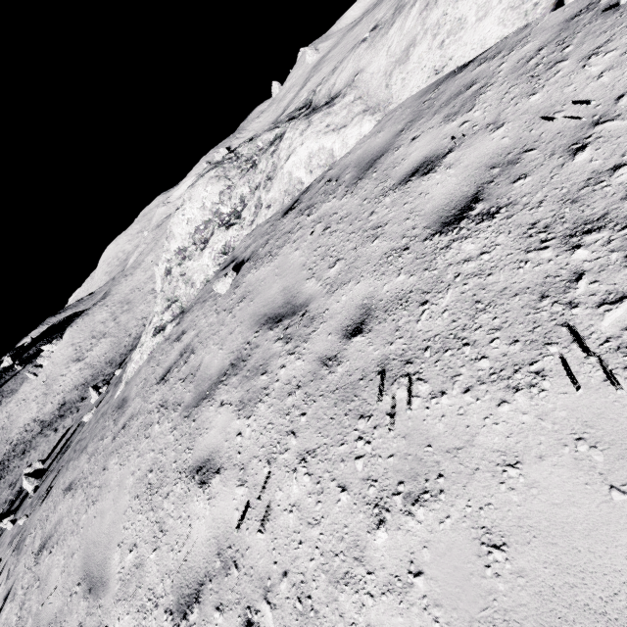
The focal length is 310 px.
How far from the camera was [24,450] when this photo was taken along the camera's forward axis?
43.4 meters

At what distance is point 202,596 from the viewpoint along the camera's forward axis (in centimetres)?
266

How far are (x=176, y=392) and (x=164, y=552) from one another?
2.36 m

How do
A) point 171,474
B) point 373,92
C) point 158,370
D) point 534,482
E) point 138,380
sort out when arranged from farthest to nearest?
point 138,380 → point 158,370 → point 373,92 → point 171,474 → point 534,482

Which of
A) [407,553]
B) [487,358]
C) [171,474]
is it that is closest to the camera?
[407,553]

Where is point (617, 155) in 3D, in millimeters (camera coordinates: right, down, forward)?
(1999, -1040, 2061)

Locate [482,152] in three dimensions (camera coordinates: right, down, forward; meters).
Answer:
(1.61, -1.54, 2.99)

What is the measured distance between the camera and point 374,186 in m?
4.09

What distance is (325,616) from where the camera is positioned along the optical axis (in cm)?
190

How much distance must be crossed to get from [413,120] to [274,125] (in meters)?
7.07

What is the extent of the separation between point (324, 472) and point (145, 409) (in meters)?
4.89

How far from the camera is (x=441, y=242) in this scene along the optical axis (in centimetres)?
276

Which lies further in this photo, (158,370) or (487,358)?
(158,370)

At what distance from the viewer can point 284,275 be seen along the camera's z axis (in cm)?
458

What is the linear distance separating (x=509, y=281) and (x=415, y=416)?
1116 mm

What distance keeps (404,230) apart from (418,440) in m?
2.06

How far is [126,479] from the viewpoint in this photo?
15.6ft

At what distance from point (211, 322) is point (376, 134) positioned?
428 cm

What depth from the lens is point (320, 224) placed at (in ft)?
15.1

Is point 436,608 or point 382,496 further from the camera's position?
point 382,496

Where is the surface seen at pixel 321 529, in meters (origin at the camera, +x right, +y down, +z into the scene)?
(0.06, 1.49, 2.17)

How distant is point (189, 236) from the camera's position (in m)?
9.44

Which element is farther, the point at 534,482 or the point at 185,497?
the point at 185,497
